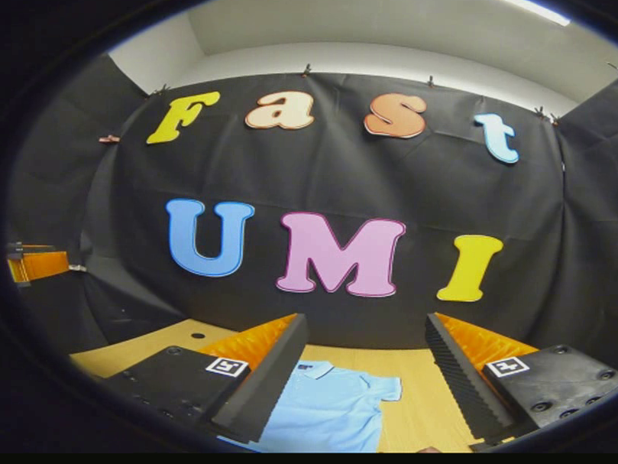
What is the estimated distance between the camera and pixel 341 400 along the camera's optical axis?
542 mm

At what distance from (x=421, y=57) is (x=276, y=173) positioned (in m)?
1.399

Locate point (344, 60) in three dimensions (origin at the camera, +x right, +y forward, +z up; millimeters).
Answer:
(139, 1069, 1158)

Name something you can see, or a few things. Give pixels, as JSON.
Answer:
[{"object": "table", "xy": [426, 413]}, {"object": "shirt", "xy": [327, 413]}]

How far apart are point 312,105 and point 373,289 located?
690 mm

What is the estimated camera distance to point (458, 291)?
0.621 m

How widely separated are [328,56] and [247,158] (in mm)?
992

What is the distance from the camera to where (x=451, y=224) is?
609 millimetres

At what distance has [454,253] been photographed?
2.038ft

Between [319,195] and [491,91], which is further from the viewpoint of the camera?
[491,91]

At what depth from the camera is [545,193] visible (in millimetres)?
525

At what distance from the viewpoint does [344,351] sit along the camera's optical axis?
0.758m

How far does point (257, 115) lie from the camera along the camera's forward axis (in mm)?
701

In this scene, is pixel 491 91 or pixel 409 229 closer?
pixel 409 229

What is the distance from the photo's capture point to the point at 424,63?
1.048 m

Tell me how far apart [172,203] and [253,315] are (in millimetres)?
509

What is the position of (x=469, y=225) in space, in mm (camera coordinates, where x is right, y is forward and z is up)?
(483, 597, 16)

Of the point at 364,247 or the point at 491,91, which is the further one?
the point at 491,91
